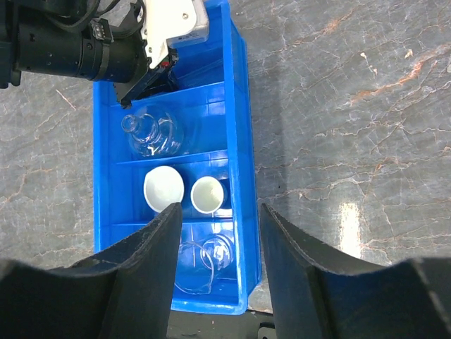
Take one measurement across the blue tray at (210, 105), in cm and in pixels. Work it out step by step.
True span ≈ 20.2 cm
Edges: (94, 166), (252, 155)
Span in the image = √((252 − 94)² + (166 − 155)²) = 158 px
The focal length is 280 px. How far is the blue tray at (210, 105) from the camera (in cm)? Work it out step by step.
Depth = focal length × true span ÷ span in the image = 280 × 20.2 ÷ 158 = 35.8 cm
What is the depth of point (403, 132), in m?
0.312
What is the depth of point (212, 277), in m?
0.352
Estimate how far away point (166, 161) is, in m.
0.372
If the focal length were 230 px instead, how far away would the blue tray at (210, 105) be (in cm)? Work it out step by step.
Depth = focal length × true span ÷ span in the image = 230 × 20.2 ÷ 158 = 29.4 cm
